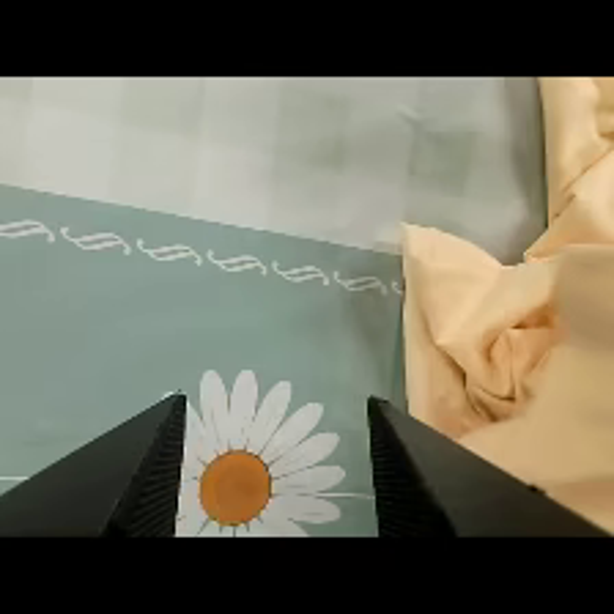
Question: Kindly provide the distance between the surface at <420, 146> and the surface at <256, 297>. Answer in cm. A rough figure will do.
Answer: From the surface at <420, 146> to the surface at <256, 297> it is 13 cm.

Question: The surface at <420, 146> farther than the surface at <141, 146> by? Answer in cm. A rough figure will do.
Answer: The range offset of the surface at <420, 146> beyond the surface at <141, 146> is 5 cm.

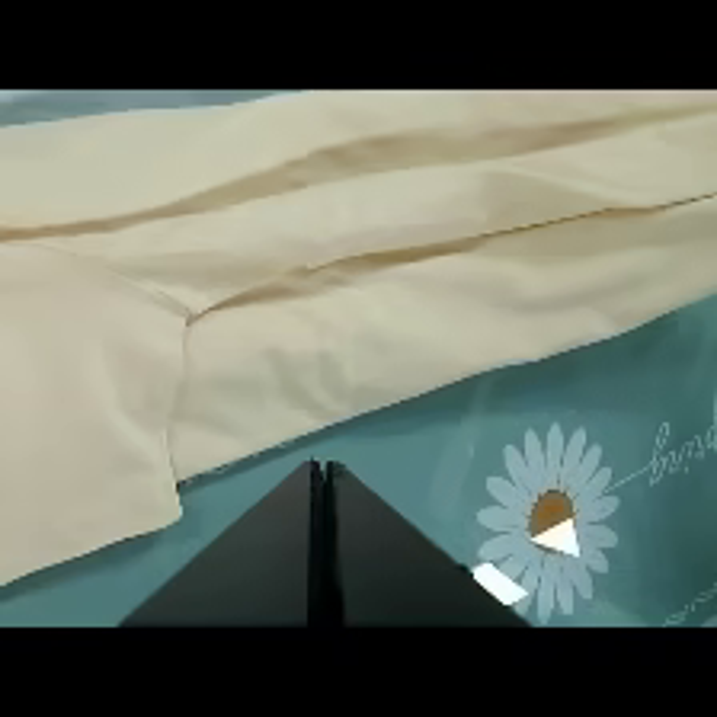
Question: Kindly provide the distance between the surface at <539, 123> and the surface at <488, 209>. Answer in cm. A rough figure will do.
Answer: From the surface at <539, 123> to the surface at <488, 209> it is 6 cm.

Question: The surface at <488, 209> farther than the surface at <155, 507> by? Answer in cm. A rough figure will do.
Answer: The range offset of the surface at <488, 209> beyond the surface at <155, 507> is 9 cm.

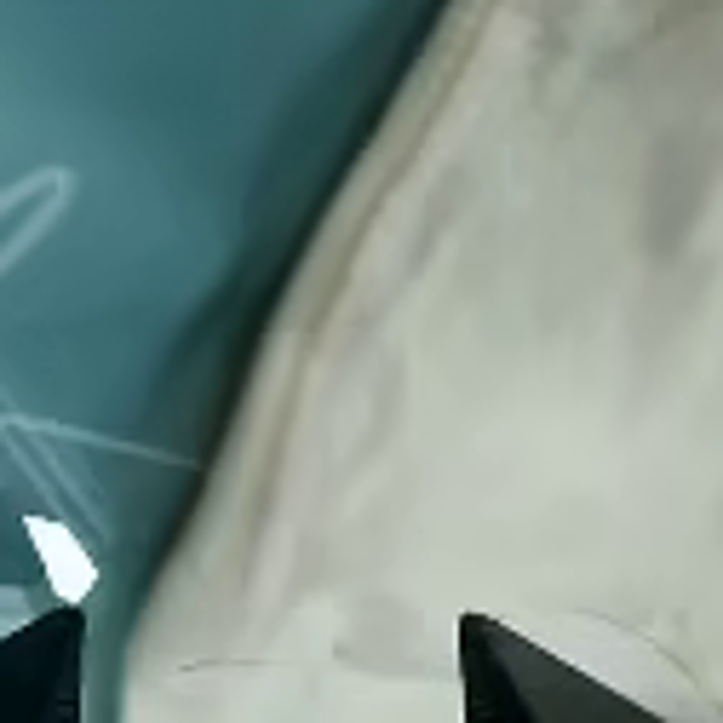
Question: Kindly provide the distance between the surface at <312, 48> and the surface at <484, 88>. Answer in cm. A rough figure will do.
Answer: From the surface at <312, 48> to the surface at <484, 88> it is 3 cm.

